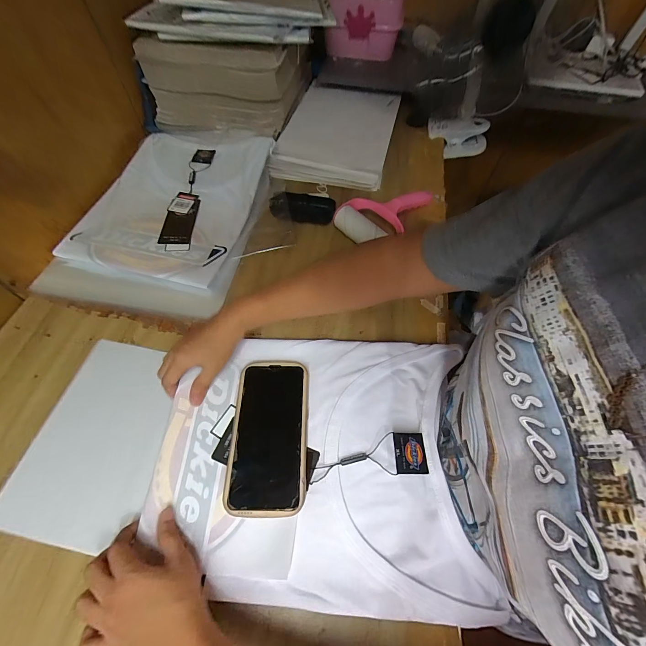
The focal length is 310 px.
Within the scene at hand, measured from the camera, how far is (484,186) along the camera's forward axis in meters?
0.979

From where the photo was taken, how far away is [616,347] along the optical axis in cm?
16.0

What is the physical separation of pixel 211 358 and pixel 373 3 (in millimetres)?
792

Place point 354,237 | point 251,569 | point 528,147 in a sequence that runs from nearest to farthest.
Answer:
point 251,569 → point 354,237 → point 528,147

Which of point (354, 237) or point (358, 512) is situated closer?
point (358, 512)

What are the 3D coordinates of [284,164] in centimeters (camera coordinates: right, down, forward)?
(-7.3, -29.9, 58.3)

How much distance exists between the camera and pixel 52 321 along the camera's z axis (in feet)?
1.415

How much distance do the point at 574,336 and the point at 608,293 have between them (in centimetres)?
2.8

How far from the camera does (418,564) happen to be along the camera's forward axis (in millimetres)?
284

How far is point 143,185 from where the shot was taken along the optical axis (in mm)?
545

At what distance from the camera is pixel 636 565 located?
0.132m

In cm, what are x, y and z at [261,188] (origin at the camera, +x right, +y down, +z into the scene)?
(-11.1, -24.1, 55.4)

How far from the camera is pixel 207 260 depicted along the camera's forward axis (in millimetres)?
474

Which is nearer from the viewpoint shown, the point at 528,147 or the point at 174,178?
the point at 174,178

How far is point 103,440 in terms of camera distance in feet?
1.185

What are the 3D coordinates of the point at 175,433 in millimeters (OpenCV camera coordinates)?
(-164, 123, 344)

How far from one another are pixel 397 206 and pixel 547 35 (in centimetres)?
62.6

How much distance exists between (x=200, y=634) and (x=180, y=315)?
34.1cm

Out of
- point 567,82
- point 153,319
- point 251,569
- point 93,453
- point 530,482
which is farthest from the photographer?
point 567,82

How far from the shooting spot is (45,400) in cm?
38.1

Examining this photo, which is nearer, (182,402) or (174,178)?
(182,402)

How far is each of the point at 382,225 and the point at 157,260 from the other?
0.353 metres

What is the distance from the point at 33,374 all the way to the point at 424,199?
25.12 inches
